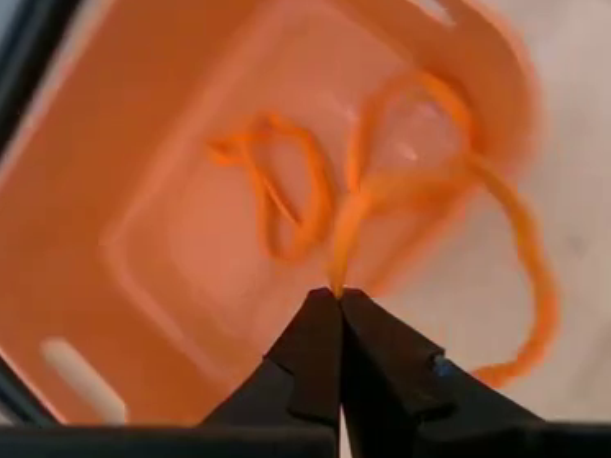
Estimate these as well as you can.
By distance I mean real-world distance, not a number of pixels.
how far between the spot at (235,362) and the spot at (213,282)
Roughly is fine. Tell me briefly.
Around 41 millimeters, point to point.
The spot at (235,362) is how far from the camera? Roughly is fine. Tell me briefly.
The camera is 262 millimeters from the spot at (235,362).
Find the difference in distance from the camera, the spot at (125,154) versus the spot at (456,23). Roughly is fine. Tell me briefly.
Just about 73 millimeters.
